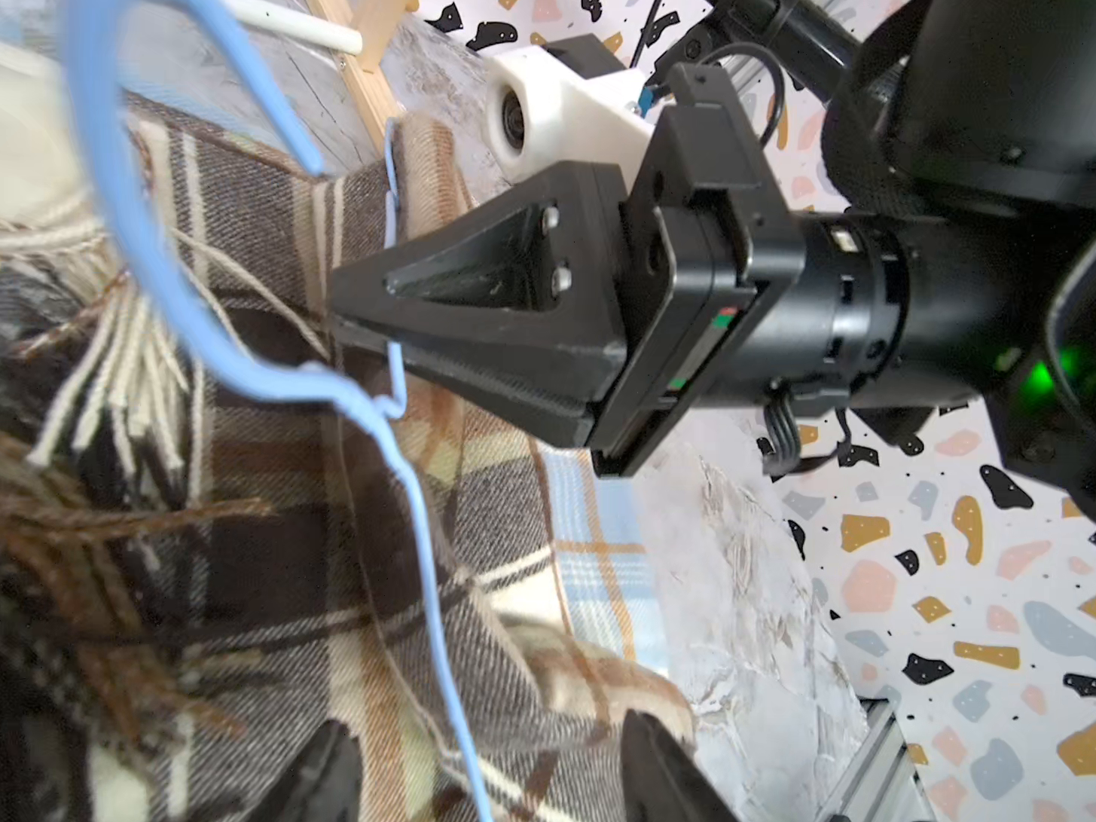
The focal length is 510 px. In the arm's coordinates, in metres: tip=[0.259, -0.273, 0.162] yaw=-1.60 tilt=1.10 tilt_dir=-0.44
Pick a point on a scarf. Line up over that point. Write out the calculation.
Scarf: pixel (287, 610)
Spot straight below the gripper: (290, 741)
Error right in the image: about -0.009 m
Error up in the image: about 0.041 m
Image right, in the arm's axes = (cos(yaw), sin(yaw)) = (cos(-1.60), sin(-1.60)) = (-0.029, -1.000)
Image up, in the arm's axes = (-sin(yaw), cos(yaw)) = (1.000, -0.029)
Move = error right * image right + error up * image up = -0.009 * (-0.029, -1.000) + 0.041 * (1.000, -0.029) = (0.041, 0.008) m
Target = tip + move = (0.259, -0.273) + (0.041, 0.008) = (0.300, -0.265) m
Distance to move = sqrt(0.041^2 + 0.008^2) = 0.042 m
Lined up before the move (within 0.02 m)? 0.042 >= 0.02, so no
